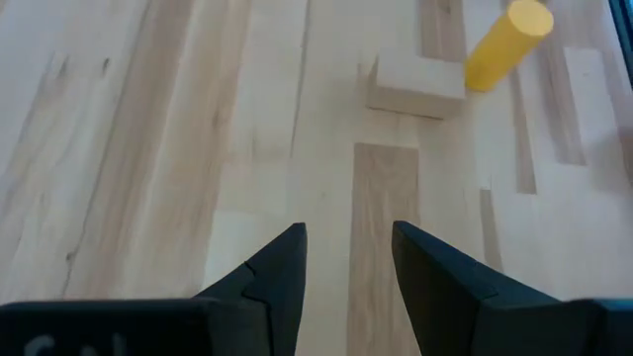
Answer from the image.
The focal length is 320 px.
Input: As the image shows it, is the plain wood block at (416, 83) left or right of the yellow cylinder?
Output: left
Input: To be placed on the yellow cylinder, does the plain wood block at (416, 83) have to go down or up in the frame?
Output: up
